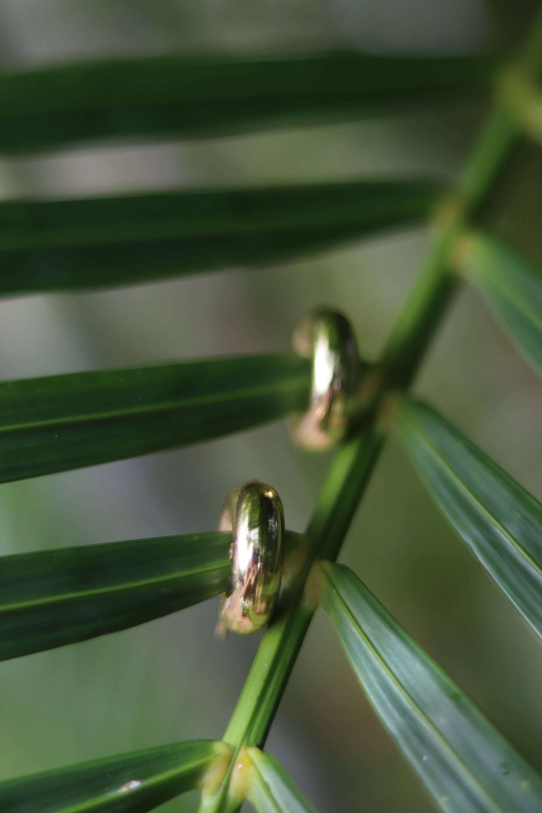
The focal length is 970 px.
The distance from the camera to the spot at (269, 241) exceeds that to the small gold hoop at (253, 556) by 2.4 centimeters.
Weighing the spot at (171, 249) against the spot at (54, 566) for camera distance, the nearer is the spot at (54, 566).
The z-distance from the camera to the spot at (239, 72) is 11.8 centimeters.
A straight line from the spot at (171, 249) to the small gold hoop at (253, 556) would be 3.8 centimeters long.
